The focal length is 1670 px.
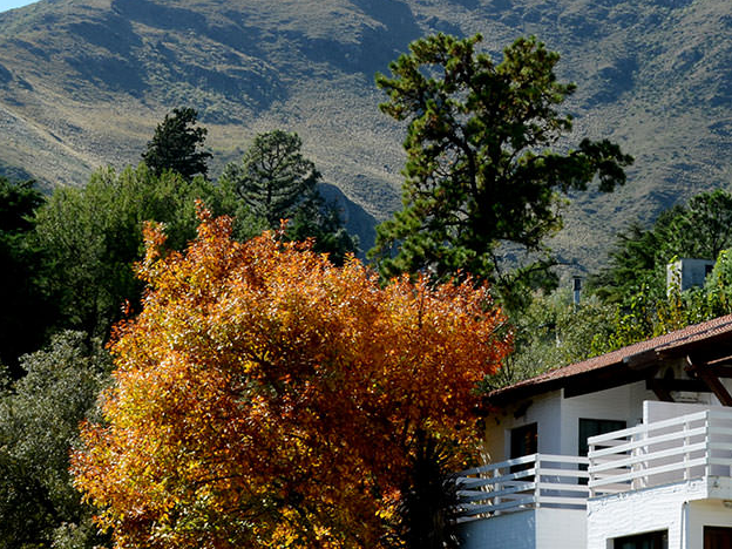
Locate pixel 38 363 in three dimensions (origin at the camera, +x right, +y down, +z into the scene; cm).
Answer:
(-799, 217, 4174)

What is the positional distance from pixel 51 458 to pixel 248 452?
7860mm

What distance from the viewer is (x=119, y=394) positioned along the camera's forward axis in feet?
113

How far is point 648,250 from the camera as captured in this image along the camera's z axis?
7710 cm

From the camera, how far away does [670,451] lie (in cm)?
2885

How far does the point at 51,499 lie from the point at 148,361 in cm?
542

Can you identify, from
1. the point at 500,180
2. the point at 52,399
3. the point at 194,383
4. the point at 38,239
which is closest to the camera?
the point at 194,383

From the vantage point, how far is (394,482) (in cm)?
3410

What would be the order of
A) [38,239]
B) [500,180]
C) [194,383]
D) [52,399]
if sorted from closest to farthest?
[194,383], [52,399], [500,180], [38,239]

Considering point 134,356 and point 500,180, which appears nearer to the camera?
point 134,356

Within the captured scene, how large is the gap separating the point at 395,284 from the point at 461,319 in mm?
2190

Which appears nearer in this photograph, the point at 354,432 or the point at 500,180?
the point at 354,432

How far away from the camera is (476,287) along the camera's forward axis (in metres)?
46.8

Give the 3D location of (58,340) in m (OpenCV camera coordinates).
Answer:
(-7.82, 1.70, 43.42)

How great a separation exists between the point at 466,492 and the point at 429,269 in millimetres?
15046

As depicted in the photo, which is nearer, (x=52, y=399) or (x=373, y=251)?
(x=52, y=399)

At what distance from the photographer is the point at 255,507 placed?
32.5 metres

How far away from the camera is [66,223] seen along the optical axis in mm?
63480

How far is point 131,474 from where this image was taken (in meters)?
32.7

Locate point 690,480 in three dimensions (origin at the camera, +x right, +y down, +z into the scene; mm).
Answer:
(5576, 3548, 28370)

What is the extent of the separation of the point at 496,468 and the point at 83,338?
58.0 feet

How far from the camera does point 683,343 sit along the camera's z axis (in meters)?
30.9

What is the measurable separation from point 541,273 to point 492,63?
269 inches
